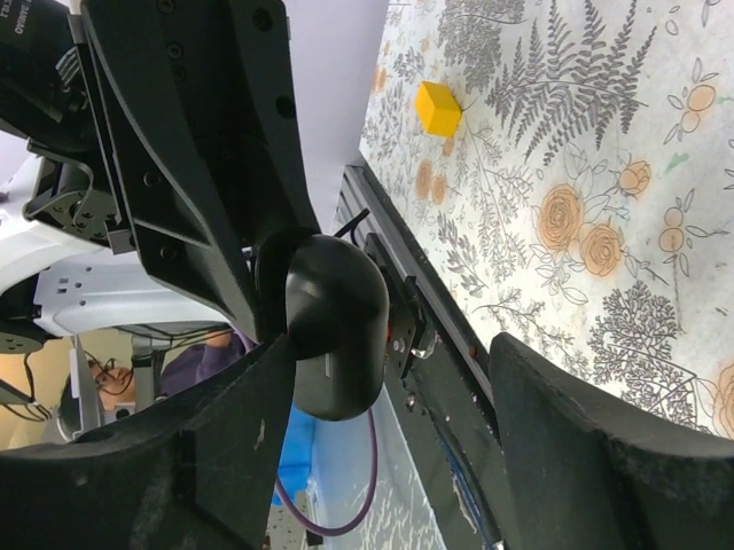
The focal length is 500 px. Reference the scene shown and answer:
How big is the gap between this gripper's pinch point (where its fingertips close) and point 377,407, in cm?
43.3

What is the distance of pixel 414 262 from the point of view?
49.4 centimetres

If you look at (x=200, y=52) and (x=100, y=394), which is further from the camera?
(x=100, y=394)

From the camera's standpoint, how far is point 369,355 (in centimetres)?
14.7

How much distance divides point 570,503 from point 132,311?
481mm

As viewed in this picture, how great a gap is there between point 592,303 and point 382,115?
437mm

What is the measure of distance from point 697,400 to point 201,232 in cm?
20.5

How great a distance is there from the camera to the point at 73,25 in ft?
0.594

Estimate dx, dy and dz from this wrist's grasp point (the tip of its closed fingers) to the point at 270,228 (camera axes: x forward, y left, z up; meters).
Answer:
(0.042, 0.044, 0.038)

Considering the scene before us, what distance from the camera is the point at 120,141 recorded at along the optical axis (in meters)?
0.182

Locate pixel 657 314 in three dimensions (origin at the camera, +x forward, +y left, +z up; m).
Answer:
(0.216, -0.132, -0.018)

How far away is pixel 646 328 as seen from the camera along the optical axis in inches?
8.75

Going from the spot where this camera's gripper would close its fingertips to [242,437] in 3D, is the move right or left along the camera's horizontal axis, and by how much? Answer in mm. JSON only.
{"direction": "left", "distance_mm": 32}

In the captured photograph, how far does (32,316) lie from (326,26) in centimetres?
49.6

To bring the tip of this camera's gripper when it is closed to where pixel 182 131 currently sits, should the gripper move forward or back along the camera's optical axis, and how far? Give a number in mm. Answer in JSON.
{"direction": "forward", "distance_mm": 20}

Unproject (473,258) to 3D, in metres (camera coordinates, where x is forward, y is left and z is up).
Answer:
(0.381, -0.083, 0.013)

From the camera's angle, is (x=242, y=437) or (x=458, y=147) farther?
(x=458, y=147)

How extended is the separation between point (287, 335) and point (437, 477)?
31.0 centimetres

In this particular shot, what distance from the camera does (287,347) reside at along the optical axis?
5.40 inches

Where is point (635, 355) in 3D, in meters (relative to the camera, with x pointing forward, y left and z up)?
(0.227, -0.128, -0.038)

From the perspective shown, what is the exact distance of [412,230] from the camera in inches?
20.04

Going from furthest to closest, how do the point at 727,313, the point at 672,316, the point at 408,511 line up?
the point at 408,511, the point at 672,316, the point at 727,313

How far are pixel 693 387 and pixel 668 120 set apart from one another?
0.119m

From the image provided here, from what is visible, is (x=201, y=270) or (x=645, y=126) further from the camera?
(x=645, y=126)

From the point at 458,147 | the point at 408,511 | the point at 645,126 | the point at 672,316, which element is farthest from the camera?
the point at 408,511

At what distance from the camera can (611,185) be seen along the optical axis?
0.248 meters

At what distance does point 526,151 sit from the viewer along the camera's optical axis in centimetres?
32.3
